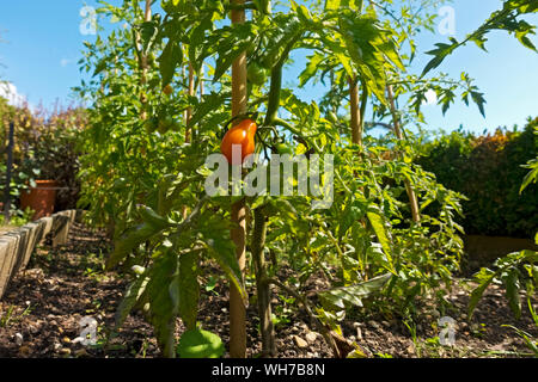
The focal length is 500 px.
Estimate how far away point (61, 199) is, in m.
4.767
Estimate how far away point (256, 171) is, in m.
0.838
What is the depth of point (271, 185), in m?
0.816
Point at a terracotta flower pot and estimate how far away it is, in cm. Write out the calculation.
Location: (40, 198)
Opposite edges: (32, 219), (55, 180)
Apparent size = √((55 − 32)² + (219 − 180)²) = 45 px
Real size ≈ 40.5 cm
Depth = focal length × real size ÷ apparent size = 500 × 40.5 ÷ 45 = 450.0 cm
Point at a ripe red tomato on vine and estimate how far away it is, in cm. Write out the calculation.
Location: (240, 140)
Opposite edges: (228, 162), (252, 119)
Apparent size = √((252 − 228)² + (162 − 119)²) = 49 px
Real size ≈ 8.2 cm
Depth = focal length × real size ÷ apparent size = 500 × 8.2 ÷ 49 = 83.7 cm
